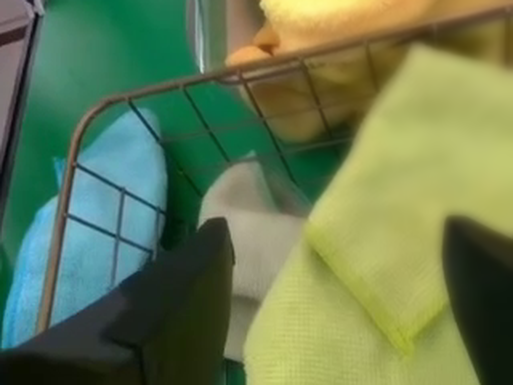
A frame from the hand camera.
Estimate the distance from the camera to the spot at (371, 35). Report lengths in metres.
~0.212 m.
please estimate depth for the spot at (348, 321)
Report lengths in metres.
~0.189 m.
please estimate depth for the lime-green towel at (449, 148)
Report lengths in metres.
~0.201 m.
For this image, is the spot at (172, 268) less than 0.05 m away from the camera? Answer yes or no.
No.
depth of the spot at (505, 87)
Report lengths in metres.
~0.202 m.
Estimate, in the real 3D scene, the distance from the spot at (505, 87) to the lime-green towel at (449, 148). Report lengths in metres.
~0.035 m.
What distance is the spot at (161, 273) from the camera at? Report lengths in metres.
~0.081 m.
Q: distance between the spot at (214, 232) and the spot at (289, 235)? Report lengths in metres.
~0.131 m.
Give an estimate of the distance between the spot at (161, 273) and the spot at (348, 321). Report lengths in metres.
~0.123 m.
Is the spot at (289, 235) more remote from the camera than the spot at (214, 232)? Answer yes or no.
Yes.
